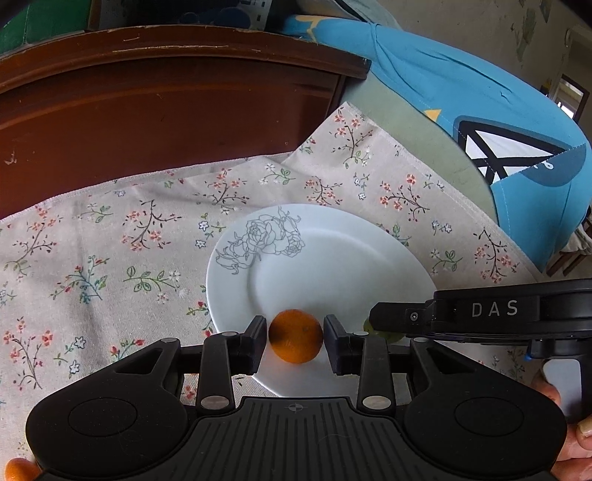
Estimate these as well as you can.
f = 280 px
So how far away from us is the point at (295, 400) in this picture?
A) 200 mm B) 92 mm C) 135 mm D) 62 mm
Answer: D
Find the distance between the point at (401, 428) and the camera.
A) 107 mm B) 51 mm
Answer: B
Estimate how far from the lens the point at (203, 291) is.
A) 297 mm B) 196 mm
Answer: B
Of the point at (266, 282) and the point at (306, 77), which sits deeper in the scene?
A) the point at (306, 77) B) the point at (266, 282)
Answer: A
So which is further, the point at (366, 140) or the point at (464, 106)?
A) the point at (464, 106) B) the point at (366, 140)
Answer: B
Next, the distance between the point at (203, 291) and the point at (306, 77).
A) 496 mm B) 254 mm C) 130 mm
Answer: B
